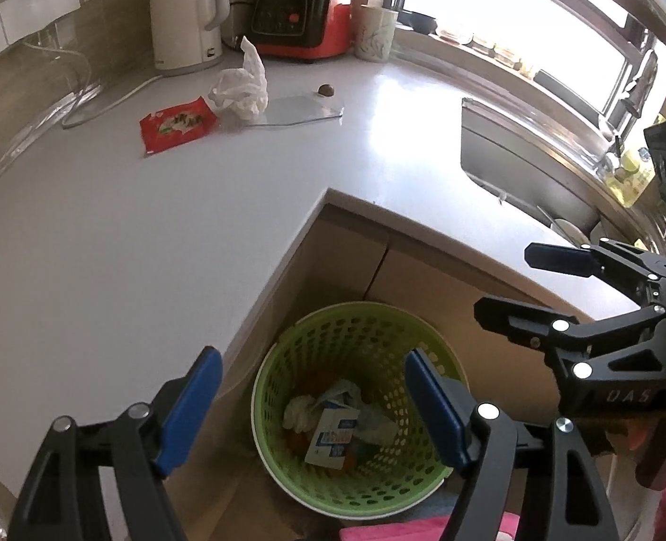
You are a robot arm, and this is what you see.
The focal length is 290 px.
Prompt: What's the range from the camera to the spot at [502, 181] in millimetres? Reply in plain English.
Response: Depth: 614 mm.

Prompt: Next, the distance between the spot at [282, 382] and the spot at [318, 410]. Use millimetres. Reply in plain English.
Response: ~108 mm

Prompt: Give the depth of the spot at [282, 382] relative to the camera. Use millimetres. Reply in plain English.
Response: Somewhere near 392 mm.

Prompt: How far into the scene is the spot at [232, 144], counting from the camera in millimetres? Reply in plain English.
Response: Around 281 mm.

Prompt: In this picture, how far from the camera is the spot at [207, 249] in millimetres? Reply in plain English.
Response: 203 mm.

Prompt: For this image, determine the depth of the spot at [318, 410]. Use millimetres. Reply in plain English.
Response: Depth: 452 mm.

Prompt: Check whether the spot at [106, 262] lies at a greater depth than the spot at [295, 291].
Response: No.

